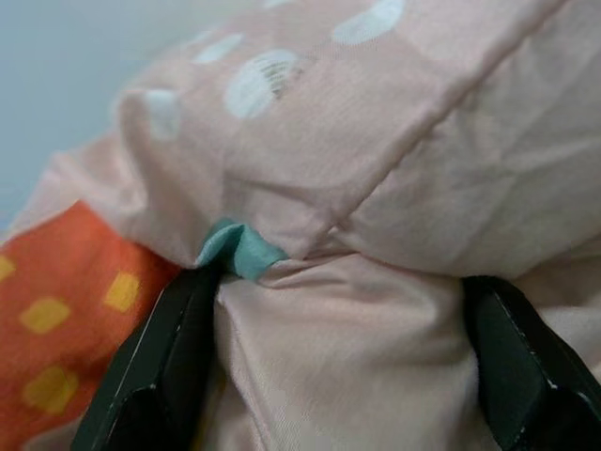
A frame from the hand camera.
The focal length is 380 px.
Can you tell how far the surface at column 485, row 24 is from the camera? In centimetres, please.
about 6.3 cm
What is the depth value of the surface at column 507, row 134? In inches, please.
about 2.5 in
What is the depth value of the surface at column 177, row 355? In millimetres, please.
about 73 mm
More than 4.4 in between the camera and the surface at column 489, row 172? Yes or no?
no
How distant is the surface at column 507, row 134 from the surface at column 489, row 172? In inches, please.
about 0.3 in
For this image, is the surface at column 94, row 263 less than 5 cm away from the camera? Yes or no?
no
